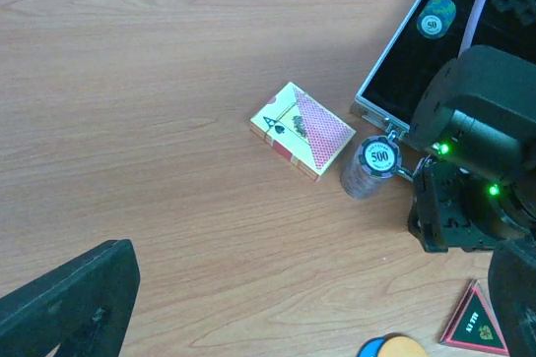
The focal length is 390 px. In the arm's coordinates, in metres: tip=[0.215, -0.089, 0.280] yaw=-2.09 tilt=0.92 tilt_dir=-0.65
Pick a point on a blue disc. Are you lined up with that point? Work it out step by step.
Blue disc: pixel (376, 343)
Going straight down, the gripper lands at: (263, 306)
Error right in the image ~ 0.100 m
Error up in the image ~ -0.029 m
Image right, in the arm's axes = (cos(yaw), sin(yaw)) = (cos(-2.09), sin(-2.09)) = (-0.496, -0.868)
Image up, in the arm's axes = (-sin(yaw), cos(yaw)) = (0.868, -0.496)
Move = error right * image right + error up * image up = 0.100 * (-0.496, -0.868) + (-0.029) * (0.868, -0.496) = (-0.075, -0.072) m
Goal = tip + move = (0.215, -0.089) + (-0.075, -0.072) = (0.140, -0.161) m
Distance to move = sqrt((-0.075)**2 + (-0.072)**2) = 0.104 m
Lined up (within 0.02 m)? 0.104 >= 0.02, so no
